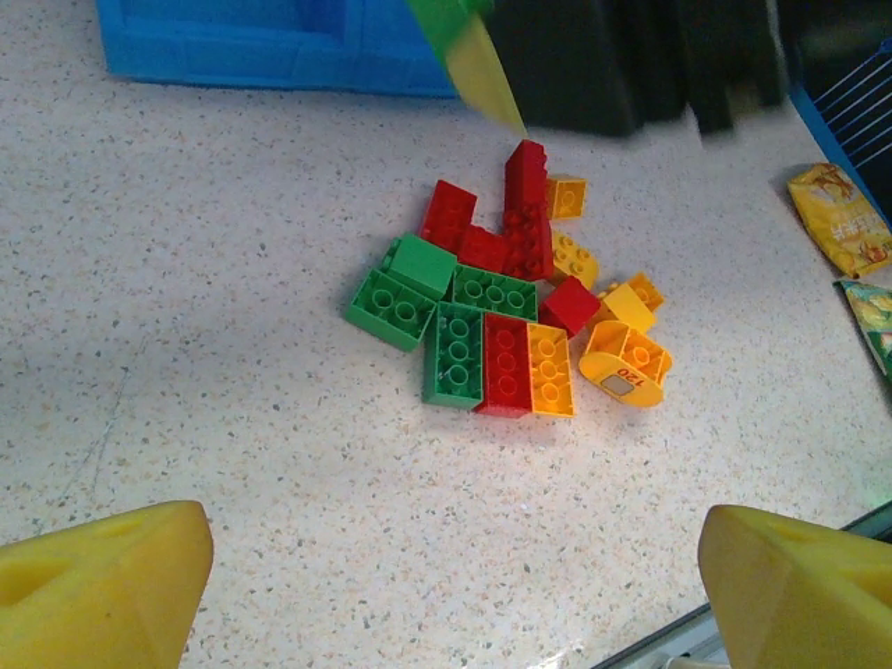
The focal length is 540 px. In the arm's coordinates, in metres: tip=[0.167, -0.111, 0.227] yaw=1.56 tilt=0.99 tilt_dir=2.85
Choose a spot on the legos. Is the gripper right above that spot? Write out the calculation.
Legos: at (509, 321)
Where the gripper would land: (286, 576)
Error right in the image ~ 0.119 m
Error up in the image ~ 0.158 m
Image right, in the arm's axes = (cos(yaw), sin(yaw)) = (cos(1.56), sin(1.56)) = (0.011, 1.000)
Image up, in the arm's axes = (-sin(yaw), cos(yaw)) = (-1.000, 0.011)
Move = error right * image right + error up * image up = 0.119 * (0.011, 1.000) + 0.158 * (-1.000, 0.011) = (-0.157, 0.121) m
New position = tip + move = (0.167, -0.111) + (-0.157, 0.121) = (0.010, 0.010) m
Length of the move = sqrt((-0.157)**2 + 0.121**2) = 0.198 m
Lined up (within 0.02 m)? 0.198 >= 0.02, so no
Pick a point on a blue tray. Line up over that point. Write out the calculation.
Blue tray: at (250, 48)
Where the gripper would land: (286, 576)
Error right in the image ~ -0.072 m
Error up in the image ~ 0.299 m
Image right, in the arm's axes = (cos(yaw), sin(yaw)) = (cos(1.56), sin(1.56)) = (0.011, 1.000)
Image up, in the arm's axes = (-sin(yaw), cos(yaw)) = (-1.000, 0.011)
Move = error right * image right + error up * image up = -0.072 * (0.011, 1.000) + 0.299 * (-1.000, 0.011) = (-0.300, -0.069) m
New position = tip + move = (0.167, -0.111) + (-0.300, -0.069) = (-0.133, -0.180) m
Length of the move = sqrt((-0.300)**2 + (-0.069)**2) = 0.308 m
Lined up to begin with (within 0.02 m)? 0.308 >= 0.02, so no
